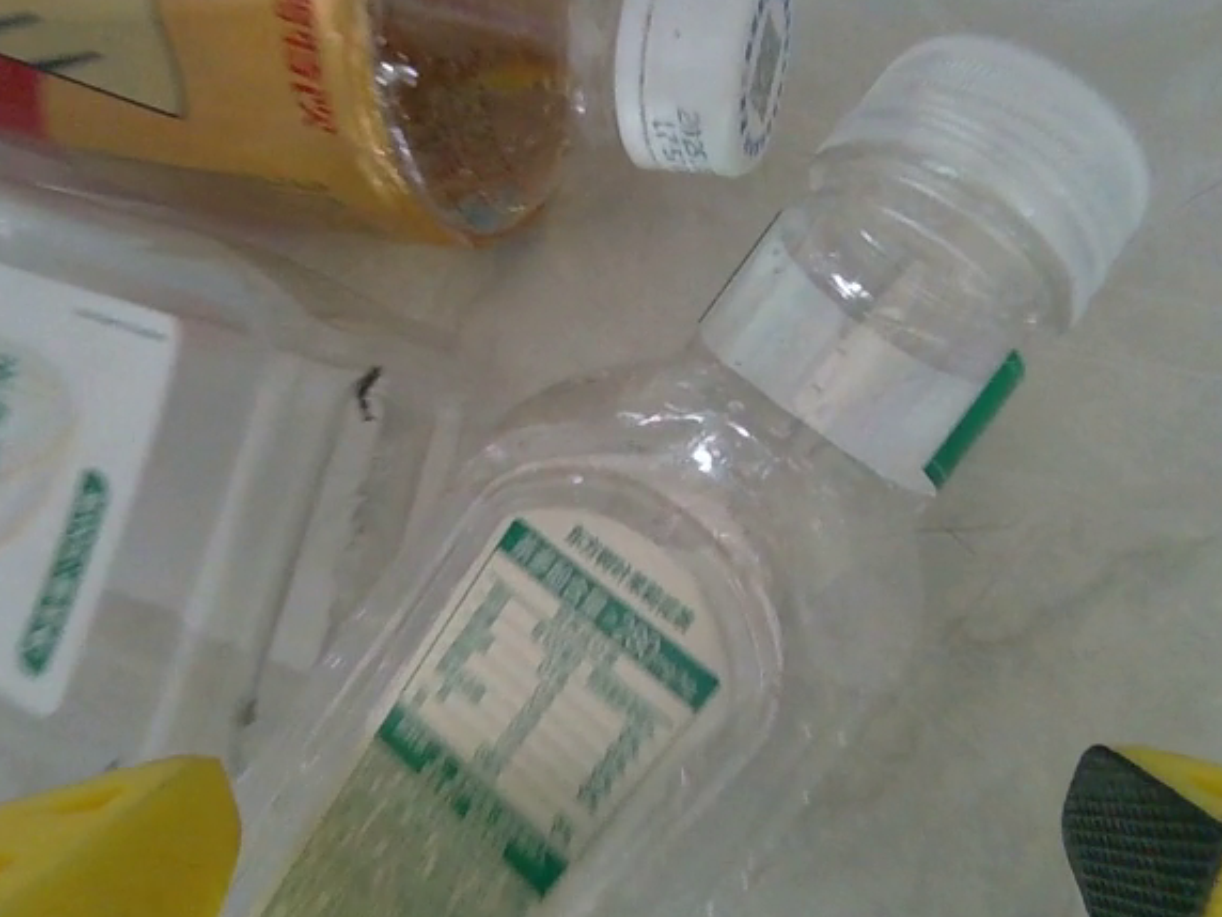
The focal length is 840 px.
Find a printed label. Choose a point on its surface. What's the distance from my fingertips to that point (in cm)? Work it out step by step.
Where the fingertips would meet: at (650, 796), depth ~ 9.3 cm
Printed label: at (65, 364), depth ~ 12.4 cm
Forward = object depth - fingertip depth = 12.4 - 9.3 = 3.1 cm
Right of the fingertips ~ -8.7 cm
Down from the fingertips ~ -5.2 cm
Distance = sqrt(forward**2 + right**2 + down**2) = sqrt(3.1**2 + (-8.7)**2 + (-5.2)**2) = 10.6 cm
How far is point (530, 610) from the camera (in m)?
0.093
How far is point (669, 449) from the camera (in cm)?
9.3
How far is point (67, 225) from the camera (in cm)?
12.9
